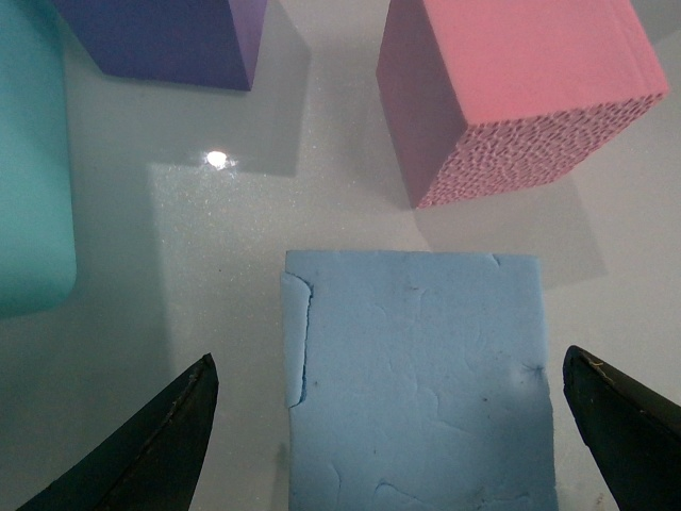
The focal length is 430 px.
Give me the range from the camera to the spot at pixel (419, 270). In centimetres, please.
It's roughly 9.5 centimetres from the lens.
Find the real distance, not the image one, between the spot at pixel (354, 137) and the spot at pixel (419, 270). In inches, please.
About 3.9 inches, straight-line.
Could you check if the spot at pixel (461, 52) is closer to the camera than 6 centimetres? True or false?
False.
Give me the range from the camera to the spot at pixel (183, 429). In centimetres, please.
Depth: 8.2 centimetres.
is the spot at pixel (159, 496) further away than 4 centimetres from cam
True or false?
True.
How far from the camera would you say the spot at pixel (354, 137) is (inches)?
About 7.0 inches.
